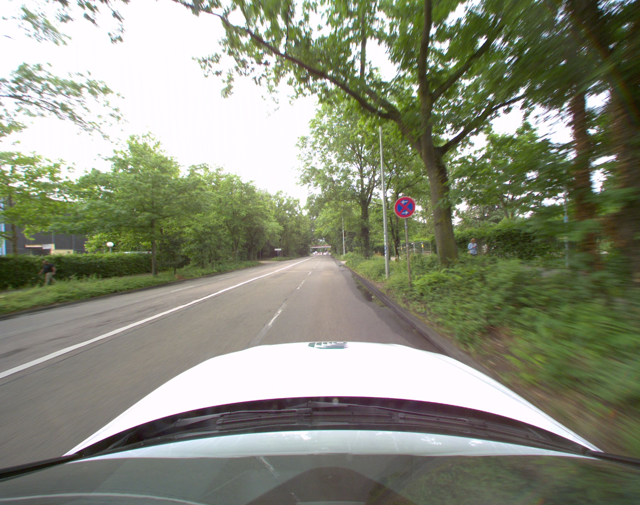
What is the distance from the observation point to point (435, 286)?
537 centimetres

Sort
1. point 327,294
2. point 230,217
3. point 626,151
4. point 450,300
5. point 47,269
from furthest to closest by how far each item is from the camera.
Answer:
point 230,217, point 47,269, point 327,294, point 450,300, point 626,151

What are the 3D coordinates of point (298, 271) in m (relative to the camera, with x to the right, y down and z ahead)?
(-2.05, 1.59, 18.84)

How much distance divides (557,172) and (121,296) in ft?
48.3

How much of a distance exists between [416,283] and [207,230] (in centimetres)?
1994

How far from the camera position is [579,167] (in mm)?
3335

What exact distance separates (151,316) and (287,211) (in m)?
56.8

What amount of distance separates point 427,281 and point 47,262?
24.8 metres

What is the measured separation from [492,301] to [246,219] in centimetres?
3222

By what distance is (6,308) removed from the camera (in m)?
7.86

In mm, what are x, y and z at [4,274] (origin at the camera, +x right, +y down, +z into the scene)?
(-18954, 1374, 14173)

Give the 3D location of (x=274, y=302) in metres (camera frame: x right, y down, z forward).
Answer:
(-1.49, 1.52, 7.16)

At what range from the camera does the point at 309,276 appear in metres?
14.6

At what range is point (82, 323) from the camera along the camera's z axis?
5.62m

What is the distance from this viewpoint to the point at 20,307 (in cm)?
820

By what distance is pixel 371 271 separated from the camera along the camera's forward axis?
1227 centimetres

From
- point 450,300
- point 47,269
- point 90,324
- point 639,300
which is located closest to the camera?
point 639,300

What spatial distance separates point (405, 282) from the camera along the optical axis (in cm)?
721

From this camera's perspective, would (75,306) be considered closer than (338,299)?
No

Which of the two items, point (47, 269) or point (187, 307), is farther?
point (47, 269)

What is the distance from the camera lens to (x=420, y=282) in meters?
5.89

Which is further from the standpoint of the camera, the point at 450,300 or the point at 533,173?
the point at 450,300

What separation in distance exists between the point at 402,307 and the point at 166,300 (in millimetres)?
7731
